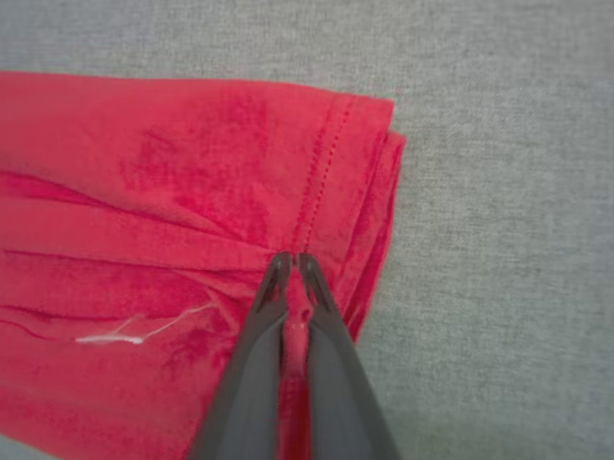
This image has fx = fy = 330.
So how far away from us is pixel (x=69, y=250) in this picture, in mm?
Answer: about 116 mm
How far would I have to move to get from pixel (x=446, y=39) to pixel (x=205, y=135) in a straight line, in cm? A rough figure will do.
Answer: about 9 cm
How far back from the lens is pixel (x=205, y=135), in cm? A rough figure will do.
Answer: about 11 cm
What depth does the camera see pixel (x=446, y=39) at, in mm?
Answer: about 115 mm
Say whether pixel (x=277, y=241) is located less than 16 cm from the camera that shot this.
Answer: yes
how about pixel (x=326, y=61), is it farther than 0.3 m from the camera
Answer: no
